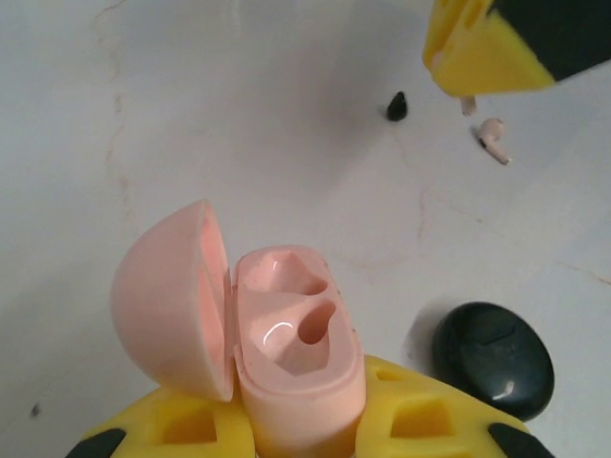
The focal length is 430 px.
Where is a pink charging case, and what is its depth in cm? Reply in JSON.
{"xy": [188, 323], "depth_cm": 6.4}
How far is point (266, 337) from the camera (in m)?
0.076
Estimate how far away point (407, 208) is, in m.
0.233
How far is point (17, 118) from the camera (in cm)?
21.4
